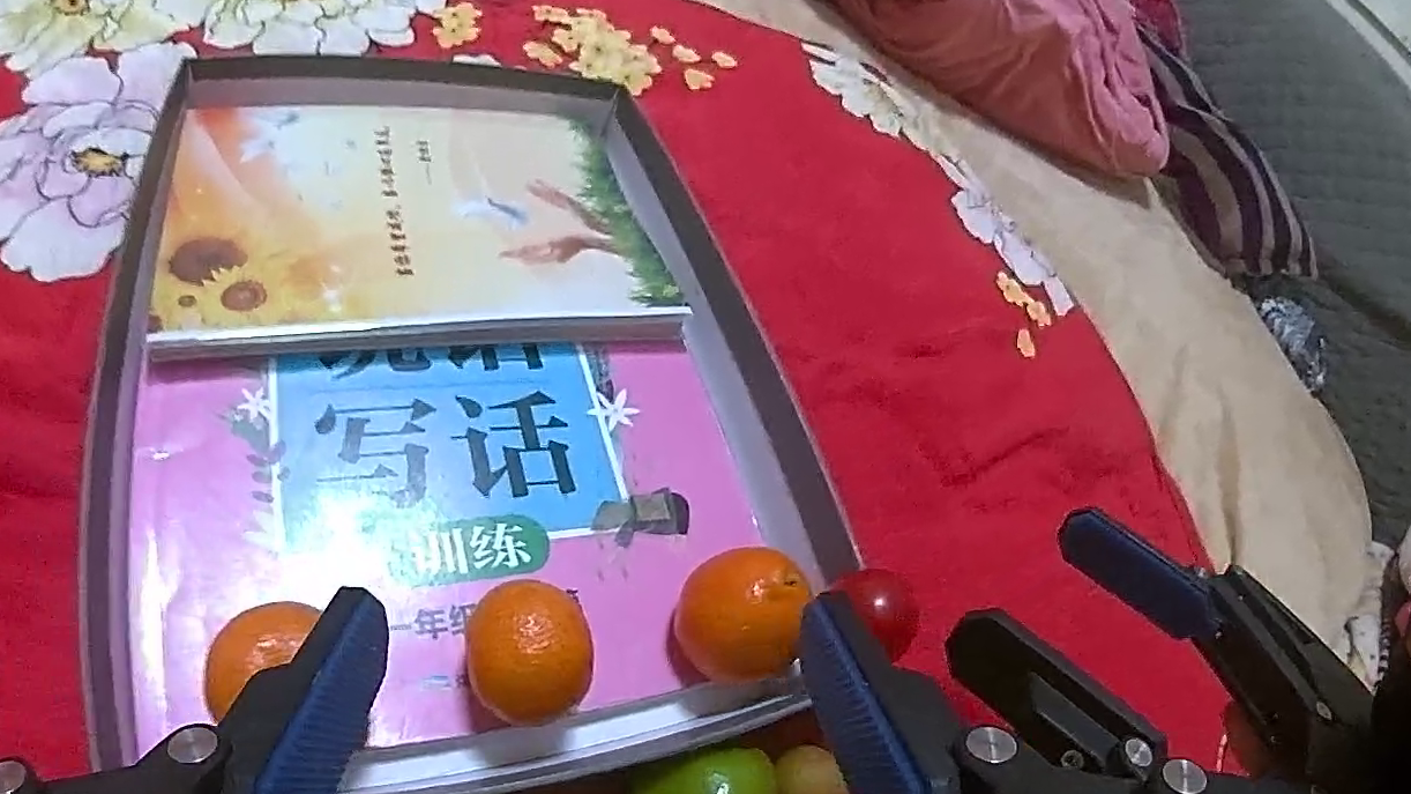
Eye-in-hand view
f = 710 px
Does nudging the orange near (x=528, y=631) on its left side, as the camera sees it, move it closer or farther, relative to the sunflower-covered book near (x=310, y=224)?
a. closer b. farther
b
To help someone find the sunflower-covered book near (x=310, y=224), should I tell them to look left of the orange near (x=528, y=631) in the image?
a. yes b. no
a
If the lens is focused on the sunflower-covered book near (x=310, y=224), should I tell the photographer to turn the focus nearer or farther to sharpen the orange near (x=528, y=631)?
a. nearer b. farther
a
